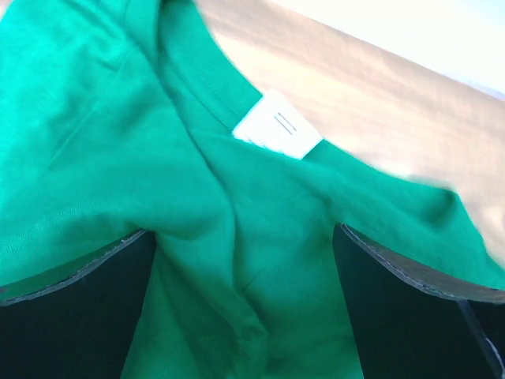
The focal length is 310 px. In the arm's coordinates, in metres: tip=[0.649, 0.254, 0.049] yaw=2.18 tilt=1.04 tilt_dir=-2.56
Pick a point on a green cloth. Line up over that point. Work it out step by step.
Green cloth: at (123, 103)
Spot straight below the gripper: (243, 232)
Offset right in the picture ~ -0.057 m
Offset up in the picture ~ 0.060 m
Picture right, in the arm's axes = (cos(yaw), sin(yaw)) = (cos(2.18), sin(2.18)) = (-0.572, 0.820)
Picture up, in the arm's axes = (-sin(yaw), cos(yaw)) = (-0.820, -0.572)
Move = offset right * picture right + offset up * picture up = -0.057 * (-0.572, 0.820) + 0.060 * (-0.820, -0.572) = (-0.017, -0.081) m
New position = tip + move = (0.649, 0.254) + (-0.017, -0.081) = (0.632, 0.173) m
Length of the move = sqrt((-0.017)**2 + (-0.081)**2) = 0.083 m
Lined up before moving (within 0.02 m)? 0.083 >= 0.02, so no
